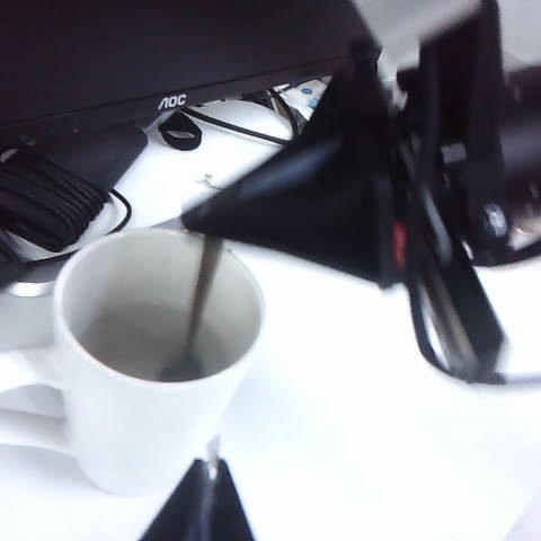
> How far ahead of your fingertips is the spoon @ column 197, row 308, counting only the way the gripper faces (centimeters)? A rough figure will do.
Approx. 14 centimeters.
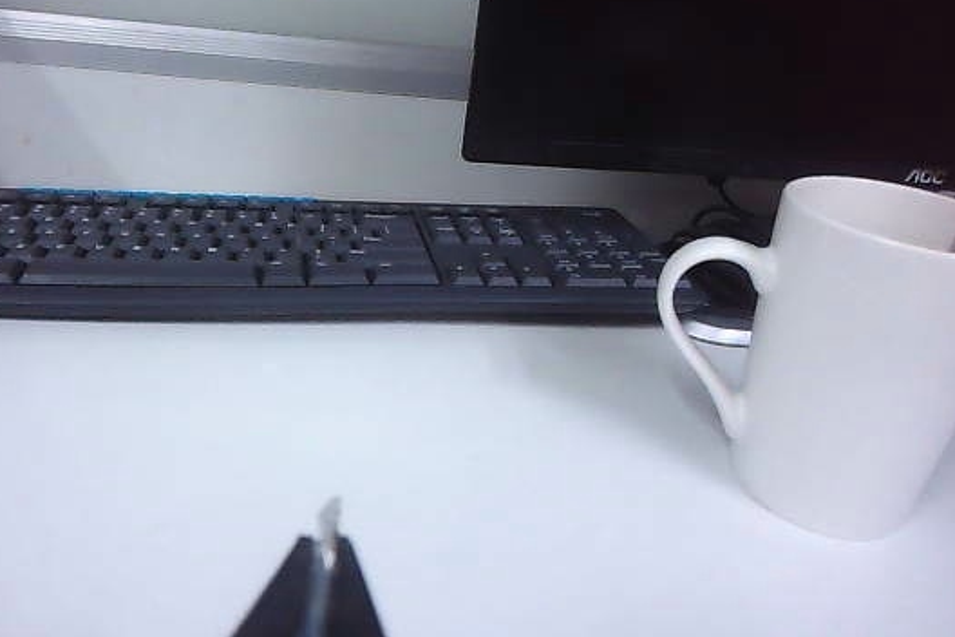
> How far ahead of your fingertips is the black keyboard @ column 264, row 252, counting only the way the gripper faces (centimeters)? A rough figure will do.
Approx. 32 centimeters.
